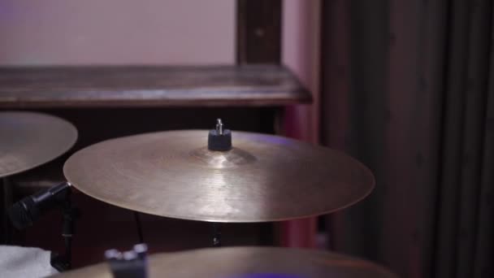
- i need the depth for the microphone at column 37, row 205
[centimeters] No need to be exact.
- About 141 centimeters.
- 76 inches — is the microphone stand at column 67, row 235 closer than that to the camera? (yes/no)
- Yes.
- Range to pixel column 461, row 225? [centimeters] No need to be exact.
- It's roughly 183 centimeters from the lens.
